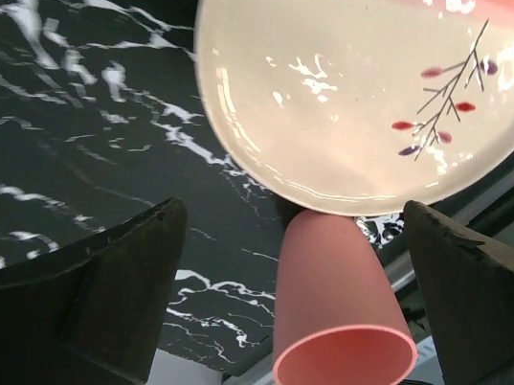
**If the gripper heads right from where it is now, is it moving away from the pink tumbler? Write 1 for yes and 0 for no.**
0

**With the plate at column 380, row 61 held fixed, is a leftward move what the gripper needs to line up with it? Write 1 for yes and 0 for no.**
0

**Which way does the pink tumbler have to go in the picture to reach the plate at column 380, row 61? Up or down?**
up

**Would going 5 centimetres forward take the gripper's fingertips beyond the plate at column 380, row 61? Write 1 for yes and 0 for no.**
0

